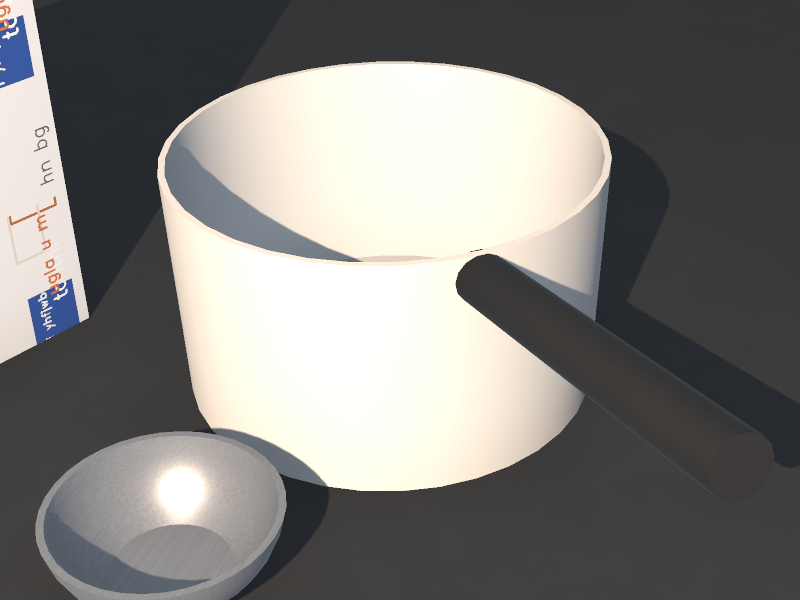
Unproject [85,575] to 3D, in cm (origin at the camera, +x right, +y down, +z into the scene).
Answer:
(-12.2, 10.7, 51.2)

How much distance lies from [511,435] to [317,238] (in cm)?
19.1

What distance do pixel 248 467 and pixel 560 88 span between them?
0.470 metres

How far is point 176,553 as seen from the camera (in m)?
0.530

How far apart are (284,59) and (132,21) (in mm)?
152

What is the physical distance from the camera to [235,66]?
96.2 cm

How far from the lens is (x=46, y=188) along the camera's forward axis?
633mm

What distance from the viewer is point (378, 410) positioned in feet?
1.774

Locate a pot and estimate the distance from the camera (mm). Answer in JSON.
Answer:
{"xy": [413, 329], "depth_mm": 518}

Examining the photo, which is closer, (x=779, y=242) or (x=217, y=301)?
(x=217, y=301)

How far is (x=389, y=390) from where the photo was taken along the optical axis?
1.754 feet

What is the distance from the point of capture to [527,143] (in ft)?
2.152

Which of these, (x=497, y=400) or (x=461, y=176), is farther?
(x=461, y=176)

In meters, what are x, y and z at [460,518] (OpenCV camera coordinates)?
(0.025, 0.091, 0.550)

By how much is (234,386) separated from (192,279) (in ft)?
0.164

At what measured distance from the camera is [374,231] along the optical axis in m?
0.715

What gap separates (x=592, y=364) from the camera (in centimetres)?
42.0

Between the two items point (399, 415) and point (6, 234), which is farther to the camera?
point (6, 234)
